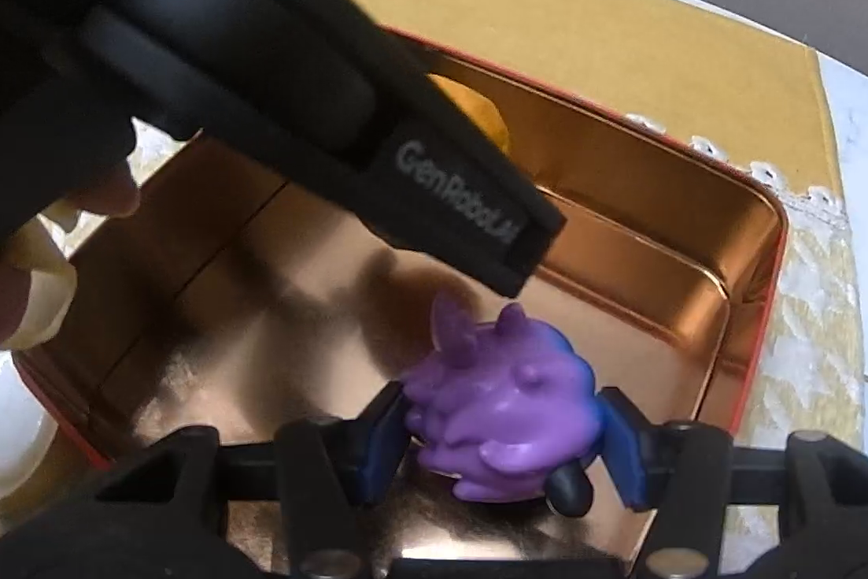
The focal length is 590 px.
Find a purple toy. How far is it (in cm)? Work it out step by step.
Location: (504, 406)
Edges: (405, 392), (598, 413)
Span in pixels = sqrt((598 - 405)**2 + (413 - 392)**2) = 194 px
Real span ~ 4.2 cm
Distance from the camera = focal length * real span / span in pixels = 590 * 4.2 / 194 = 12.8 cm
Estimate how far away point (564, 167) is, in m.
0.23
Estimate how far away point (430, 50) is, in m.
0.21
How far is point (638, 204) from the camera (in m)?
0.22
